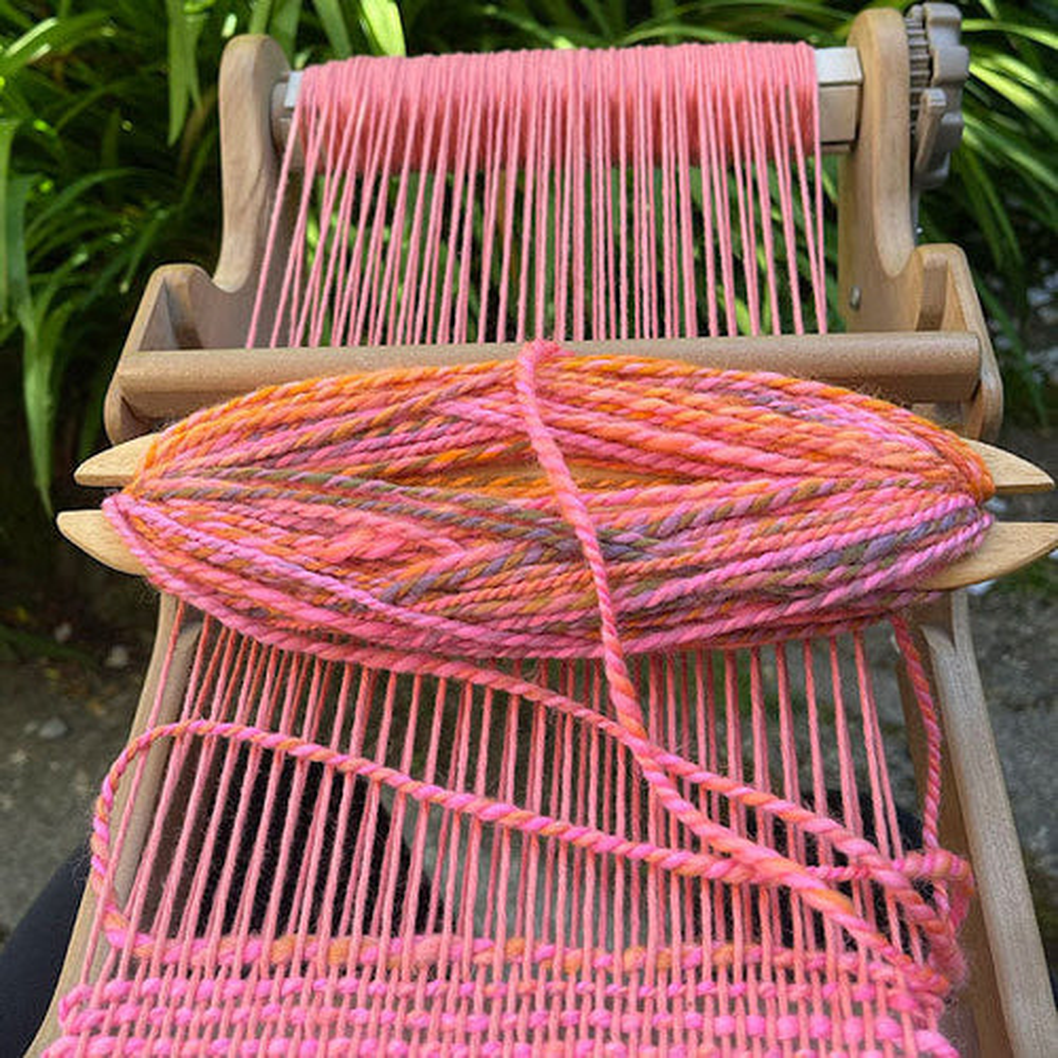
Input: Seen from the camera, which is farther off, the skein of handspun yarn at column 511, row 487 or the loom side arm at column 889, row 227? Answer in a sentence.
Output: Of the skein of handspun yarn at column 511, row 487 and the loom side arm at column 889, row 227, the more distant from the viewpoint is the loom side arm.
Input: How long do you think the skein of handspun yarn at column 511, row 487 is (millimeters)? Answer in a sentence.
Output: Along its longest axis, the skein of handspun yarn at column 511, row 487 measures 254 millimeters.
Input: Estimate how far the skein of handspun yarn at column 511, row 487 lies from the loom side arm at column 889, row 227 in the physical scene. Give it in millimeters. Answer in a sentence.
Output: In the real scene, the loom side arm at column 889, row 227 and the skein of handspun yarn at column 511, row 487 are separated by 192 millimeters, point to point.
